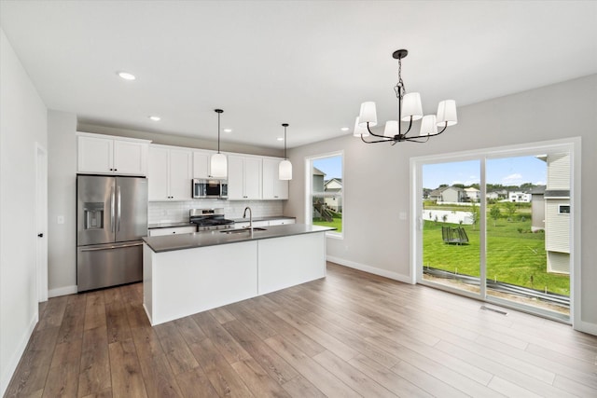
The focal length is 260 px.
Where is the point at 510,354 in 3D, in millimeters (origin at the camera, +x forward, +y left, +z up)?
(2385, -1910, -1402)

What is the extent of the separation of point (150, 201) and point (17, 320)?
2.87m

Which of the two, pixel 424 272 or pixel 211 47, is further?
pixel 424 272

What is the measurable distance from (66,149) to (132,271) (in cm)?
209

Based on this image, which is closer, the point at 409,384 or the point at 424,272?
the point at 409,384

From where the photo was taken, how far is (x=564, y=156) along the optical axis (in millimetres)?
3006

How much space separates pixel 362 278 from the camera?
182 inches

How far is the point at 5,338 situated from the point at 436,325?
387 cm

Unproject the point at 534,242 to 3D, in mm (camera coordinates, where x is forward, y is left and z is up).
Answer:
(3279, -2915, -543)

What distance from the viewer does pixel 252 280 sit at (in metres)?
3.75

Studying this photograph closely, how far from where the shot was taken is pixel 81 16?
1.85 meters

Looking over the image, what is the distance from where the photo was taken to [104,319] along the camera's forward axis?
10.1 feet

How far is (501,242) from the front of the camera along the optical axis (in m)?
3.51

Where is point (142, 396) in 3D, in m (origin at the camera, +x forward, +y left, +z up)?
(1.89, 1.11, -1.41)

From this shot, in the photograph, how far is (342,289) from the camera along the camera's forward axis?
4059mm

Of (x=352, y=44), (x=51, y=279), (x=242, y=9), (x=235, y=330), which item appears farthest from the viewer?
(x=51, y=279)

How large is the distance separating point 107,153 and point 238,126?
83.5 inches

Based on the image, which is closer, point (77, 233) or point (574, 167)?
point (574, 167)

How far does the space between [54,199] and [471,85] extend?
568cm

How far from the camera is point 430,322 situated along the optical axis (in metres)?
2.99

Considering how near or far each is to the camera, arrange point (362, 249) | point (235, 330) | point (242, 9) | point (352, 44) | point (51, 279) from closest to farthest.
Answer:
point (242, 9), point (352, 44), point (235, 330), point (51, 279), point (362, 249)

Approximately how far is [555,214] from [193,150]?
570 cm

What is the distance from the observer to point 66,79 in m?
2.84
